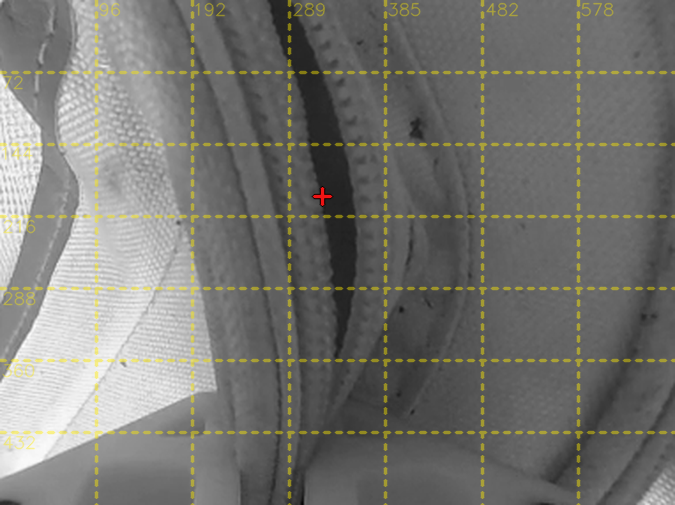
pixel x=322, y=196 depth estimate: 7 centimeters
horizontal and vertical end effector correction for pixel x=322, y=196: right: 0 centimeters; up: 4 centimeters
